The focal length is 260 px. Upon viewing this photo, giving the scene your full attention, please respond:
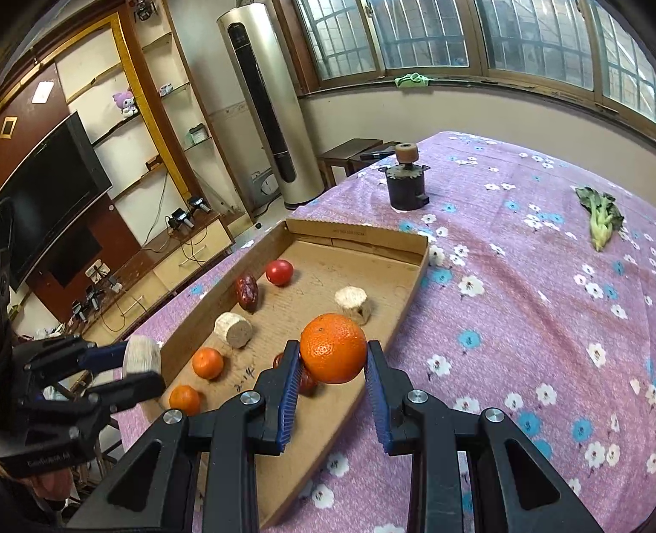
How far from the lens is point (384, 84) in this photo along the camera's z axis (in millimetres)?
1251

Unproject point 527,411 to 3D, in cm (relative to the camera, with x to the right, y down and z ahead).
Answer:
(15.6, 11.1, 13.6)

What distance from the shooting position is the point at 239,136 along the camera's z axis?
185.9cm

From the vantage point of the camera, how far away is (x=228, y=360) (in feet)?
0.814

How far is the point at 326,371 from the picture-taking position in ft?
0.339

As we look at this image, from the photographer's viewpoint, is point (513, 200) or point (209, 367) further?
point (513, 200)

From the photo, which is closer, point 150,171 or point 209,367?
point 209,367

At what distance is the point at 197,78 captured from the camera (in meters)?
1.386

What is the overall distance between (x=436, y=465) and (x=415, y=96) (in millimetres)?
1557

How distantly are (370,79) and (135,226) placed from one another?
1.993m

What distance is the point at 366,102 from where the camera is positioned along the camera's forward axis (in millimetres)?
1434

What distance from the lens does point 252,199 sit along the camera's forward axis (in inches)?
85.02

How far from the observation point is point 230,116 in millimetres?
1733

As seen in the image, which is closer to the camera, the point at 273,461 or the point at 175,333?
the point at 273,461

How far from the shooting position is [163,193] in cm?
169.0

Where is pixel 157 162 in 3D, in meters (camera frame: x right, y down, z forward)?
(-1.263, -0.785, 1.536)

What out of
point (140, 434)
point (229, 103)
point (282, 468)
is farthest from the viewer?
point (229, 103)

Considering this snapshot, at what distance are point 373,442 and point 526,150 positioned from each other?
66.8 centimetres

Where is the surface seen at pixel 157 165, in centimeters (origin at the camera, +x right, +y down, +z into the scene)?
(-125.5, -75.9, 153.9)

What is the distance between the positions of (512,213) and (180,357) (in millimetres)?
473

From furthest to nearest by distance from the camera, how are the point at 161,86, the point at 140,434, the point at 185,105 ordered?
1. the point at 185,105
2. the point at 161,86
3. the point at 140,434

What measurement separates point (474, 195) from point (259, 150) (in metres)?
2.025

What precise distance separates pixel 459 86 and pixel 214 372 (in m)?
1.435
